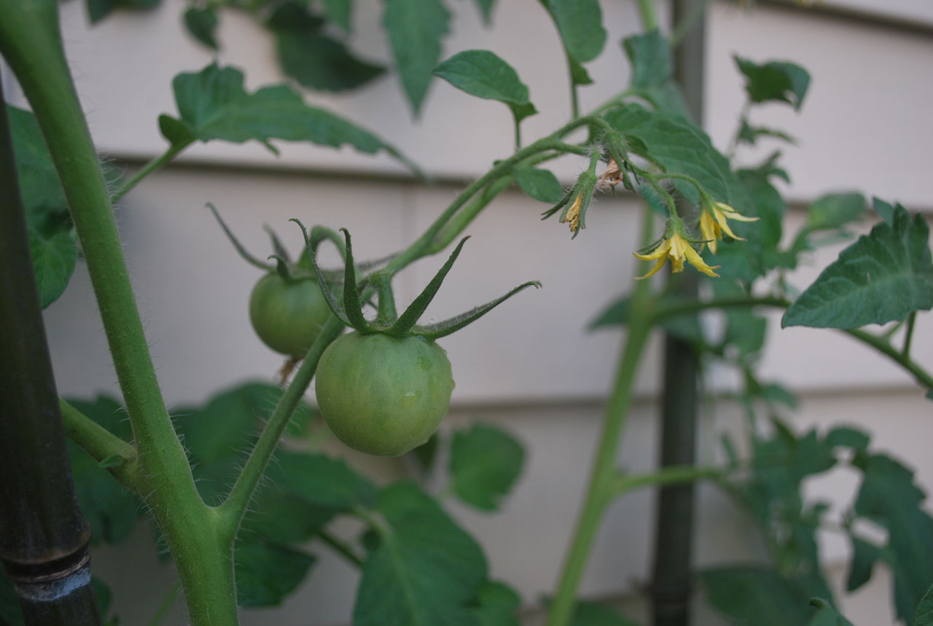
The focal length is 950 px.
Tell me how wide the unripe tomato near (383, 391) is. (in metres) 0.033
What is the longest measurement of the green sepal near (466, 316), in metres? 0.033
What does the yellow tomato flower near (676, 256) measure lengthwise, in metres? 0.022
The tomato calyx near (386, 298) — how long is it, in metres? 0.053
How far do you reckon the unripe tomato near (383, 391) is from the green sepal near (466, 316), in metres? 0.027
